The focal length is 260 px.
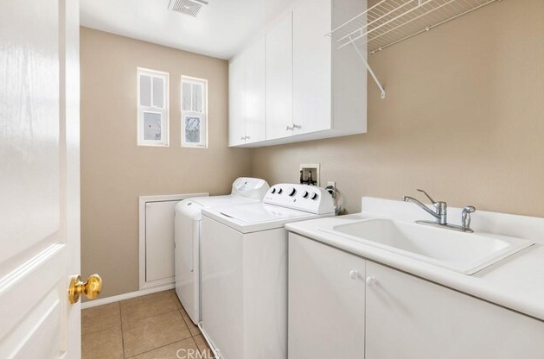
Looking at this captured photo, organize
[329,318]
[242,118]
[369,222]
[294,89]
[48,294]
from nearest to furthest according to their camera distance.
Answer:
[48,294] → [329,318] → [369,222] → [294,89] → [242,118]

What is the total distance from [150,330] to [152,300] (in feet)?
1.57

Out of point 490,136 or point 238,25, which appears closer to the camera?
point 490,136

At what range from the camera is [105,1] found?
1.94 meters

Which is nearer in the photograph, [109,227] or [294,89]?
[294,89]

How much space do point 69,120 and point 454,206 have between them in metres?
1.66

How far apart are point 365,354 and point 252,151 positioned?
2498 millimetres

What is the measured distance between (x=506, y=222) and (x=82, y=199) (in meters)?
3.00

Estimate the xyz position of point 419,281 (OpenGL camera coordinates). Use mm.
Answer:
(487, -339, -855)

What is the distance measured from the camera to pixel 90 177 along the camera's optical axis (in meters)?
2.35

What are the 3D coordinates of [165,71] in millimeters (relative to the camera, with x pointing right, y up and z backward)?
(-1102, 1123, -2671)

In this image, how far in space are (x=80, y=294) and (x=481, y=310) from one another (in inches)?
42.1

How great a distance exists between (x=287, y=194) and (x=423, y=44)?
130 centimetres

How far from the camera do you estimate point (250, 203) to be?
229 cm

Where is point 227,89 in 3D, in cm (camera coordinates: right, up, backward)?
(-52, 105, -300)

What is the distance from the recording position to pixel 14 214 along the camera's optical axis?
381mm

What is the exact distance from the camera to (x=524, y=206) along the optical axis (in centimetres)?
115

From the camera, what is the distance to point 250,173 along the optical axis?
127 inches

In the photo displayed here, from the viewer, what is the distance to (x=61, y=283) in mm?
578

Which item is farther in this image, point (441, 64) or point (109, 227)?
point (109, 227)

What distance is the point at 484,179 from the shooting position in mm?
1262

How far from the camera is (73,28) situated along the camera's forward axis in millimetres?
660

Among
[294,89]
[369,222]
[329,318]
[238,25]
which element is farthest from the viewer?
[238,25]
